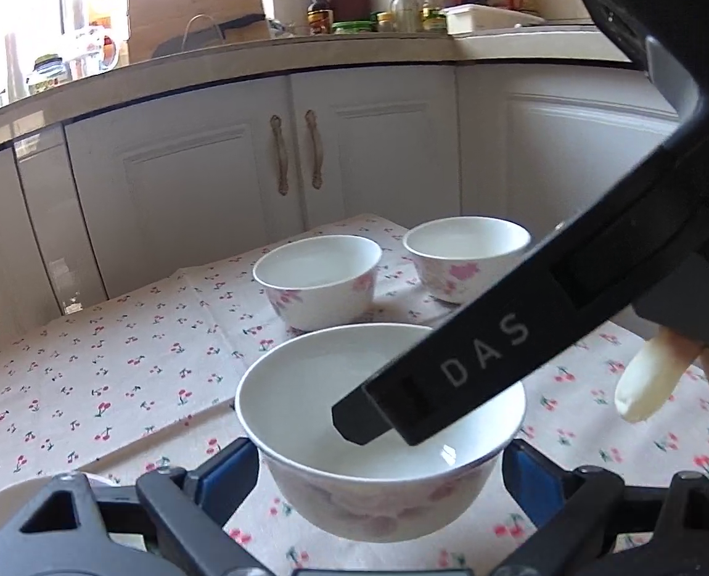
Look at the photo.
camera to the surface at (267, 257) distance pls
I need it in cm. About 41.9cm.
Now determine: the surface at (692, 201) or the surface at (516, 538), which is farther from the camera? The surface at (516, 538).
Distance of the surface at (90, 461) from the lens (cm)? About 26.5cm.
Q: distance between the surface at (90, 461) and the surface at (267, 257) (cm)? About 23.6cm.
